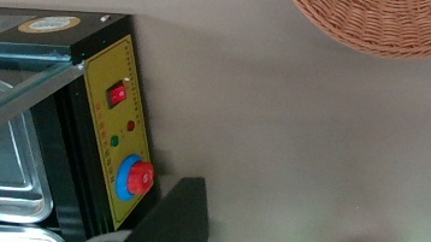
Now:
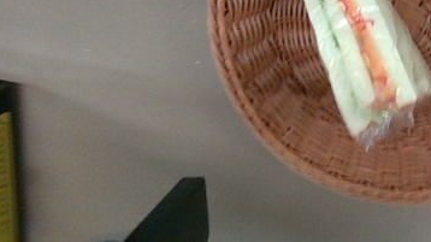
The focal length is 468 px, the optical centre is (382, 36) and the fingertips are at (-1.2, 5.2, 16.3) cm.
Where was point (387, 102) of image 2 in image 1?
out of view
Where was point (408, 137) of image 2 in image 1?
[419, 13]
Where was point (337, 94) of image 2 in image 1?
out of view
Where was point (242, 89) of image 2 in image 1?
out of view
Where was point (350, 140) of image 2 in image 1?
[377, 19]
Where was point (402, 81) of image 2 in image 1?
out of view
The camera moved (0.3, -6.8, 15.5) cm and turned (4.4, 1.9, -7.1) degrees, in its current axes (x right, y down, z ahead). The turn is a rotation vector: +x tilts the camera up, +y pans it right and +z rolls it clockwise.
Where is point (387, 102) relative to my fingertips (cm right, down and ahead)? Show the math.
In image 1: out of view, so can't triangulate
Depth ≈ 28.3 cm
Right of the camera = (x − centre x) × depth / focal length = (387 − 382) × 28.3 / 468 = 0.3 cm
Down from the camera = (y − centre y) × depth / focal length = (102 − 36) × 28.3 / 468 = 4.0 cm
From the fingertips = (right, down, depth) − fingertips = (0.3, 4.0, 28.3) − (-1.2, 5.2, 16.3) = (1.5, -1.2, 12.0) cm
Between the fingers? no
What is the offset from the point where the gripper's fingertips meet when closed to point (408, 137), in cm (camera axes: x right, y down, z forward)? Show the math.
In image 1: (419, 13)
Lens distortion: small
With the camera's turn undone = (419, 13) rotated by (-4.4, -1.9, 7.1) degrees = (404, 53)
Shift in y = 53 − 137 = -84 px
Pixels from centre = 53 − 36 = 17 px
Depth = (focal length × move down − pixels from centre × move ahead) / shift = (468 × (-6.8) − 17 × 15.5) / (-84) = (-3182.4 − 263.5) / (-84) = -3445.9 / (-84) = 41.0 cm
Right of the camera = (x − centre x) × depth / focal length = (408 − 382) × 41.0 / 468 = 2.3 cm
Down from the camera = (y − centre y) × depth / focal length = (137 − 36) × 41.0 / 468 = 8.8 cm
From the fingertips = (right, down, depth) − fingertips = (2.3, 8.8, 41.0) − (-1.2, 5.2, 16.3) = (3.5, 3.6, 24.7) cm
Between the fingers? no
